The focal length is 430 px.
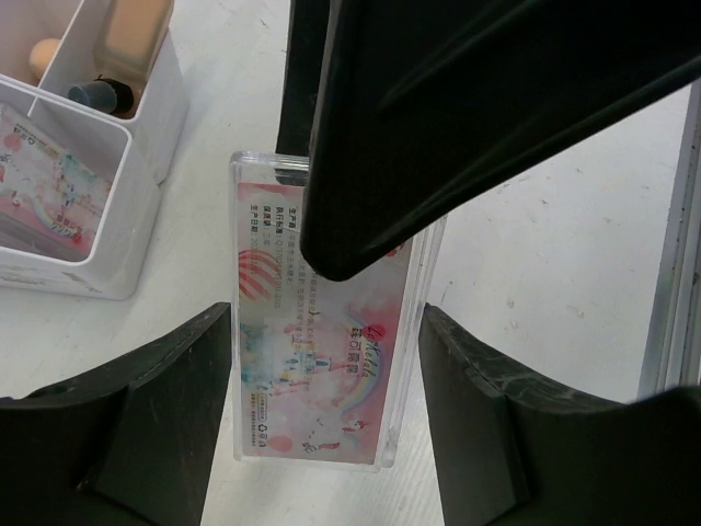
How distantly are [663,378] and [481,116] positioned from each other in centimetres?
33.6

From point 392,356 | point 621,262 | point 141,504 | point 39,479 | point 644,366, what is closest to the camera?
point 39,479

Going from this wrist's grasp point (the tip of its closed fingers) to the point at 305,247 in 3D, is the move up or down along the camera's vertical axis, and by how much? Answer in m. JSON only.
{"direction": "up", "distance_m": 0.021}

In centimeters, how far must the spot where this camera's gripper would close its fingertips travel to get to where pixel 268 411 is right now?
4.0

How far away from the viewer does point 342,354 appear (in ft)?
0.46

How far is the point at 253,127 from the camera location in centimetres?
36.3

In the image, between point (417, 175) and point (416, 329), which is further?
point (416, 329)

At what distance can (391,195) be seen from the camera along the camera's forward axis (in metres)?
0.08

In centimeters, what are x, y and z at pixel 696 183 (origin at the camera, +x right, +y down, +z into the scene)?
(32.2, -7.6, 38.7)

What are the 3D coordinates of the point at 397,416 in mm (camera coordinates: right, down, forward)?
(20, 54, 156)

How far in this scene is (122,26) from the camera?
0.870 ft

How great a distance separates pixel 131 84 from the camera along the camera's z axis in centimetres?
28.7

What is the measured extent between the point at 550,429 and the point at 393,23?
6.5cm

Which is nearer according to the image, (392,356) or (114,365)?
(114,365)

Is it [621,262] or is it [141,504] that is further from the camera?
[621,262]

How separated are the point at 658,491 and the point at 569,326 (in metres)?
0.32

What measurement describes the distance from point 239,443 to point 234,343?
0.147ft

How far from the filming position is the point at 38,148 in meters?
0.23

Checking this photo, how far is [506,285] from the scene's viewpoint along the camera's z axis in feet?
1.08

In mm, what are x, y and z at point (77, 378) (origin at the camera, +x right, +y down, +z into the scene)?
(-53, 22, 85)

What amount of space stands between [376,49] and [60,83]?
26.9 cm

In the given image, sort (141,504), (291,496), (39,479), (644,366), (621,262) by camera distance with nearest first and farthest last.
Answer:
(39,479) → (141,504) → (291,496) → (644,366) → (621,262)

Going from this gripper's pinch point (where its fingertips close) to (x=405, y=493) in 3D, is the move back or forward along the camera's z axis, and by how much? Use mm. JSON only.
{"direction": "forward", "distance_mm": 122}

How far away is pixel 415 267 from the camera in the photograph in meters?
0.13

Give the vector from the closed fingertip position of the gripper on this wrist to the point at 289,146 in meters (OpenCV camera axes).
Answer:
(-0.013, -0.059, 0.002)

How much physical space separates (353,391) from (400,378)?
0.055ft

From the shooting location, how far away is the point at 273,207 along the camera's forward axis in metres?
0.12
